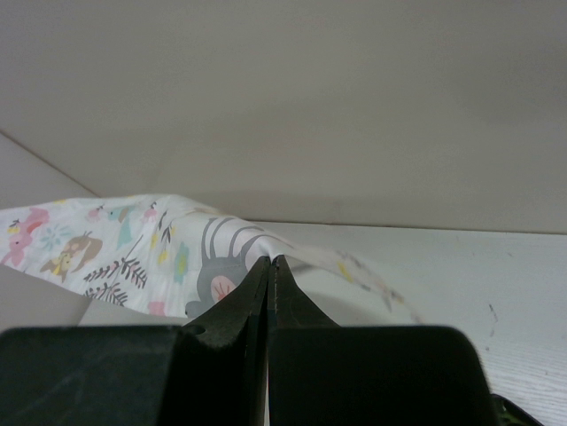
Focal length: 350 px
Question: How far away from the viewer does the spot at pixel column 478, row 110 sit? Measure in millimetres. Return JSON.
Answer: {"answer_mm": 345}

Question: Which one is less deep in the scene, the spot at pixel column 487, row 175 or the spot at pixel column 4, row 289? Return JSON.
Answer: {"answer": "spot at pixel column 487, row 175"}

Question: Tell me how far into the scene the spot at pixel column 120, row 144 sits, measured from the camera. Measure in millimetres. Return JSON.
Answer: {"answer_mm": 619}

